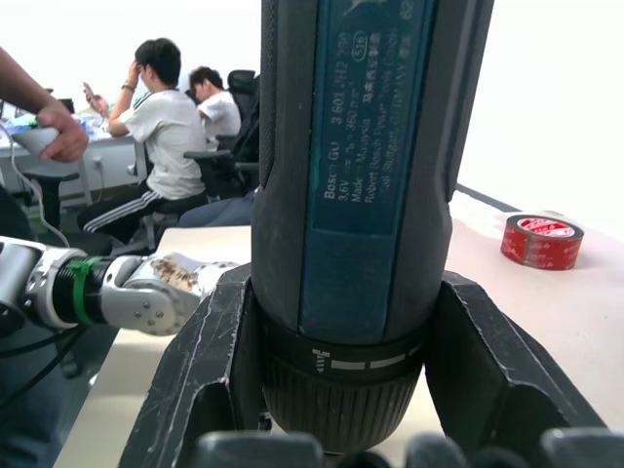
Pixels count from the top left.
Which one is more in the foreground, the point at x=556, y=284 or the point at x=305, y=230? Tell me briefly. The point at x=305, y=230 is nearer.
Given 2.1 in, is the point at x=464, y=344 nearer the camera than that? No
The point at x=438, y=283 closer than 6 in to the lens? Yes
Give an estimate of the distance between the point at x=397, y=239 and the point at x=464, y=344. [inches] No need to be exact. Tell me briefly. Around 1 in, point to point.
